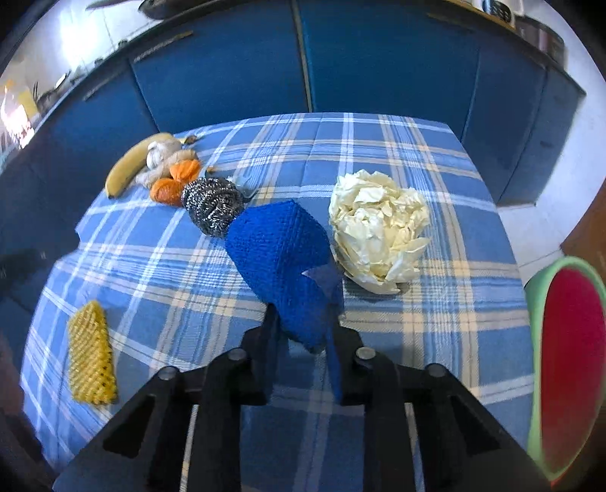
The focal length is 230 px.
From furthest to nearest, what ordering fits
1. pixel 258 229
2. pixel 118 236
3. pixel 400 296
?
pixel 118 236 → pixel 400 296 → pixel 258 229

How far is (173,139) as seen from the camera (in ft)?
0.869

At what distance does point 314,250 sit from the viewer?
4.09 inches

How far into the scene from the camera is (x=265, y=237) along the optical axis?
0.101m

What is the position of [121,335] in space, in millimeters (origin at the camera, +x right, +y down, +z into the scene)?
(-143, 67, 134)

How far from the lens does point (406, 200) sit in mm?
121

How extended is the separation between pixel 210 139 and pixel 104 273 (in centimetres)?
22.6

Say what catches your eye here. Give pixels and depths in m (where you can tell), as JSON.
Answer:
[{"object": "blue sponge", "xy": [282, 257], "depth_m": 0.098}, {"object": "crumpled paper", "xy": [378, 231], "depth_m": 0.110}, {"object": "bin", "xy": [534, 302]}]

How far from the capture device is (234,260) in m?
0.114

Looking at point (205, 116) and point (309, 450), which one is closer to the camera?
point (309, 450)

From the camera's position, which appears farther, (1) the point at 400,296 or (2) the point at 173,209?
(2) the point at 173,209

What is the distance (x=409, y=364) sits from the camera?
4.13 inches

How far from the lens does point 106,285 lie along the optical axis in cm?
16.6

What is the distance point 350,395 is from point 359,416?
0.051m

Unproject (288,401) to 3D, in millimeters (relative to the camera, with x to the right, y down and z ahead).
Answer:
(-7, 80, 104)

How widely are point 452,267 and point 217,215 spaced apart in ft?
0.530

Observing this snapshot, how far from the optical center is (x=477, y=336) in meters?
0.104
